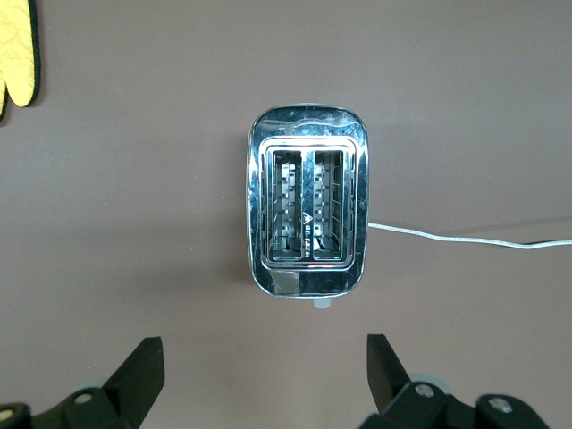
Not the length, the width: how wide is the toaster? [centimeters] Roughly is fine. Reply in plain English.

Around 15 centimetres, I'd say.

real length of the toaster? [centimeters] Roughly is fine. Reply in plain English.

It's 24 centimetres long.

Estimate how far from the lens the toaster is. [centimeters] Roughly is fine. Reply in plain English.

Depth: 44 centimetres.

